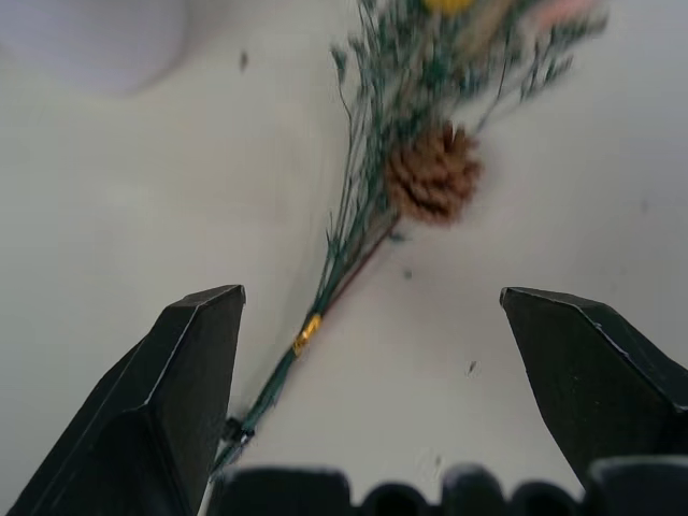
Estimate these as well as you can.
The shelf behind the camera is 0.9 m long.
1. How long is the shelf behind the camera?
The shelf behind the camera is 0.9 m long.
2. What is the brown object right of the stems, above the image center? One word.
Pinecone
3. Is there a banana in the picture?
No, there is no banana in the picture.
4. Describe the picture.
A gripper's two dark jaws are over a white surface where a bunch of green stems with a pinecone and a gold tie lies, with a pale rounded object at the top left.
5. 100 mm — is pixel (326, 122) closer than that to the camera? Write 1 for yes and 0 for no.
0
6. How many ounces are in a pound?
16 ounces
